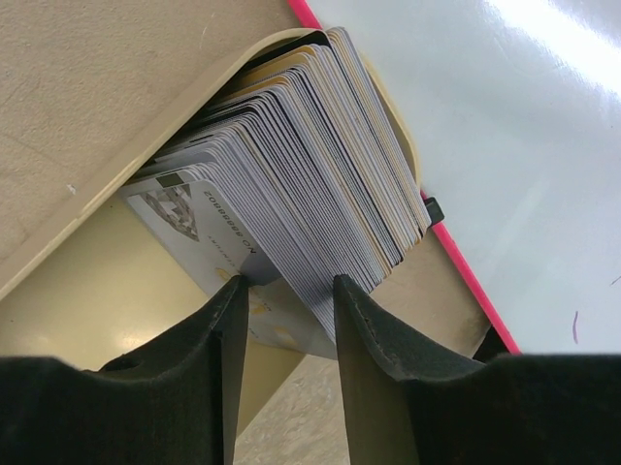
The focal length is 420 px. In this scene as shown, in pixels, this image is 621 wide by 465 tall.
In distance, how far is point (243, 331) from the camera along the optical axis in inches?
4.76

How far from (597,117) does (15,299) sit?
24.2cm

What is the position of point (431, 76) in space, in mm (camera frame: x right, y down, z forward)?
(50, -65, 177)

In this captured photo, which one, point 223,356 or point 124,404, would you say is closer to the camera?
point 124,404

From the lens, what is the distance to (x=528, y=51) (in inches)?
6.68

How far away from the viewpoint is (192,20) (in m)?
0.159

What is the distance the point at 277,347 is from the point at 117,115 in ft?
0.368

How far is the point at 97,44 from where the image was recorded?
144 mm

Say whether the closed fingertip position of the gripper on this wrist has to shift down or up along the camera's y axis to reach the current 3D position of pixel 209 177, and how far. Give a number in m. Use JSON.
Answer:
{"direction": "up", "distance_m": 0.033}

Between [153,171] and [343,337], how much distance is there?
76 mm

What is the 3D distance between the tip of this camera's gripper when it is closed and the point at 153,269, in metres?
0.060

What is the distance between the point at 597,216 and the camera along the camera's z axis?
213mm

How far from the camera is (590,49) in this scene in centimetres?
16.8

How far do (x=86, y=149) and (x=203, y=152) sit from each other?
2.33 inches

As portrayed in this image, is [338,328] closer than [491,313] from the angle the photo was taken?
Yes

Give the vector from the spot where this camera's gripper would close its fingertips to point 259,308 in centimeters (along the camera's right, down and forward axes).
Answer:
(-1.3, 1.2, 1.3)

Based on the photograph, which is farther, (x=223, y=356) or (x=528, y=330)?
(x=528, y=330)

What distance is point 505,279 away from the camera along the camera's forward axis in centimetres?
24.0

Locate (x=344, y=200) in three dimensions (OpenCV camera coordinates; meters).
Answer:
(0.012, -0.011, 0.145)

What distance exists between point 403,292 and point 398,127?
0.124 meters

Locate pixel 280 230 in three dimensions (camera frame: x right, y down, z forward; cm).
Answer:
(-1.0, -0.1, 13.6)

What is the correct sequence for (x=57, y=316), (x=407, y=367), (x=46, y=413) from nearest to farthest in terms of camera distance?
1. (x=46, y=413)
2. (x=407, y=367)
3. (x=57, y=316)

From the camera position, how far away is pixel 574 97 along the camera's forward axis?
0.179 metres

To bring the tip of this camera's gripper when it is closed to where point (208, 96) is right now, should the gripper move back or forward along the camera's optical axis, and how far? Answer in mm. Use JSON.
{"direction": "back", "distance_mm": 23}

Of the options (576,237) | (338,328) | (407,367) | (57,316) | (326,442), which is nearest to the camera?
(407,367)

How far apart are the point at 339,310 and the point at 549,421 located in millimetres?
93

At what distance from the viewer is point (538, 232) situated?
0.220 metres
